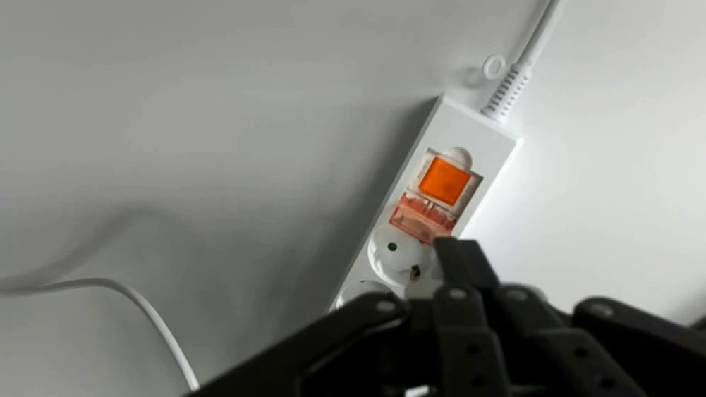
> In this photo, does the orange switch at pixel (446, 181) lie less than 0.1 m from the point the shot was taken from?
No.
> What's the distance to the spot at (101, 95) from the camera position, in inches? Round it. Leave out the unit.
14
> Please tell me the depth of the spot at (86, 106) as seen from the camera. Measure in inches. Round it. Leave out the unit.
14
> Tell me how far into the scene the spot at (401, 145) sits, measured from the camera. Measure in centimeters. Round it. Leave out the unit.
31
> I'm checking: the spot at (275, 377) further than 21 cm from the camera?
No.
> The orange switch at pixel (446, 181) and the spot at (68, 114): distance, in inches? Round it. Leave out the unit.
10
